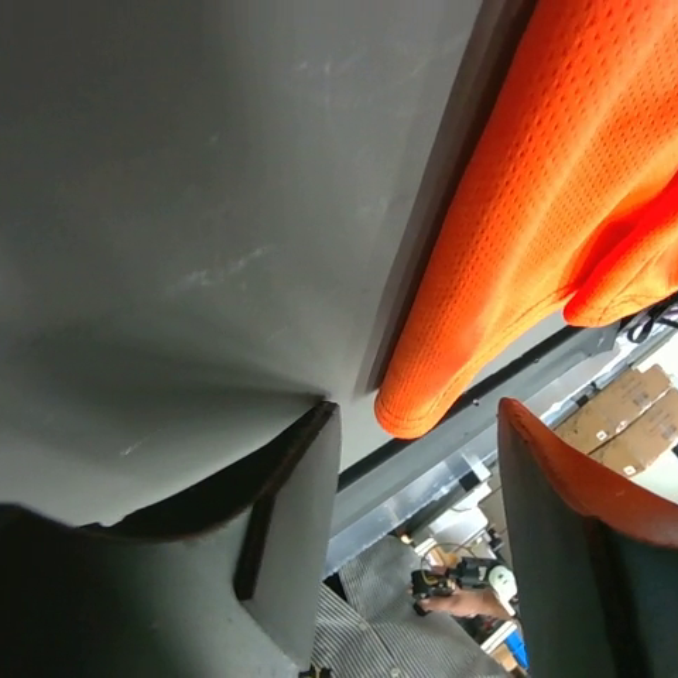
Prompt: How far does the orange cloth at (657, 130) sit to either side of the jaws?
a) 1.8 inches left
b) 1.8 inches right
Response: b)

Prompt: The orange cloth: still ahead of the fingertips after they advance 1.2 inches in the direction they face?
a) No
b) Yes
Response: a)

